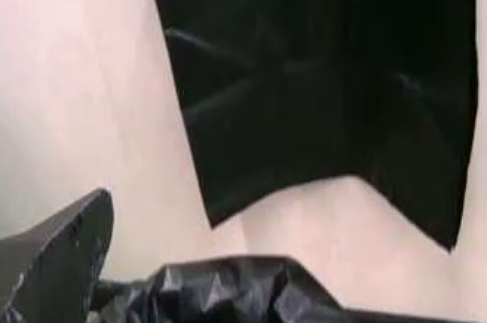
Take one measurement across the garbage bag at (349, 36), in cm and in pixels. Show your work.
Actual size ≈ 25.3 cm
Endpoints: (164, 28), (474, 43)
Apparent size = √((474 − 164)² + (43 − 28)²) = 310 px
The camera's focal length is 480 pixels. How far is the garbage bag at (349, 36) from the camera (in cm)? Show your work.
Depth = focal length × actual size / apparent size = 480 × 25.3 / 310 = 39.2 cm
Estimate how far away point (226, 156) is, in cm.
49.9
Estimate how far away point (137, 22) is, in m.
0.511
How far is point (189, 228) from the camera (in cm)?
64.2
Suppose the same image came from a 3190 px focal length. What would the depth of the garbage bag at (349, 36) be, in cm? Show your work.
Depth = focal length × actual size / apparent size = 3190 × 25.3 / 310 = 260.3 cm
